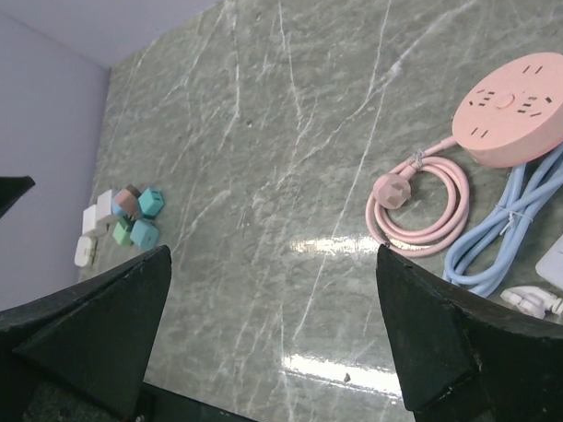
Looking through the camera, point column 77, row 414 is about 85 mm away.
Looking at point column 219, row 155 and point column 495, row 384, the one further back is point column 219, row 155.
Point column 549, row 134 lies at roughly 270 mm from the camera.
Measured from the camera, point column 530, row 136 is 273 mm away.
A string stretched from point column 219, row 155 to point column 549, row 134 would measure 449 mm.
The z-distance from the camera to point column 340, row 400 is 395 mm.
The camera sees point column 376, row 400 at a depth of 372 mm.
